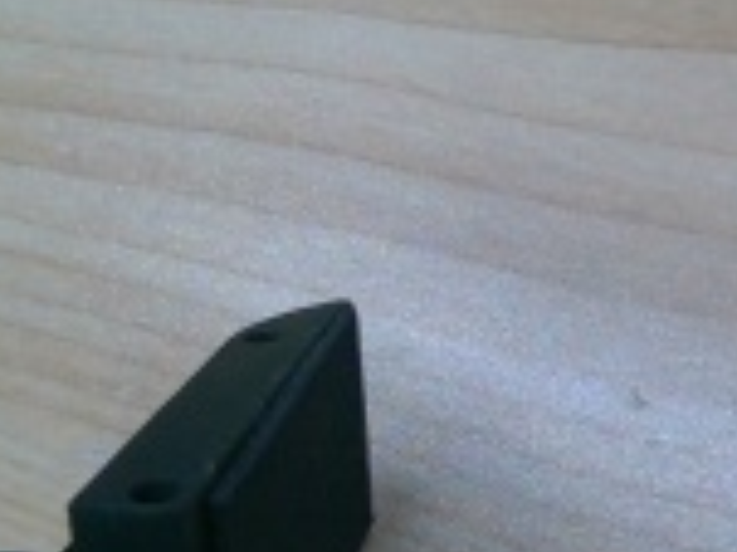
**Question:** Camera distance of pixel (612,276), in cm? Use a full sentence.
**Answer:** Pixel (612,276) sits 11.5 cm from the camera.

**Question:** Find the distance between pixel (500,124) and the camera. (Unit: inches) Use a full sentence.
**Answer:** Seen from the camera, pixel (500,124) lies at a depth of 5.1 in.

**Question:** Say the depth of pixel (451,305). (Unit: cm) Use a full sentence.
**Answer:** Pixel (451,305) lies at roughly 11.7 cm from the camera.

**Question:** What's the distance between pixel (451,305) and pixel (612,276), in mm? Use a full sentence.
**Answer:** The segment joining pixel (451,305) and pixel (612,276) has a length of 18 mm.

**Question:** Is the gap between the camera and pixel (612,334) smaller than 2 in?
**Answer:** nope

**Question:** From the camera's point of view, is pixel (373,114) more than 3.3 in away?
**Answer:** yep

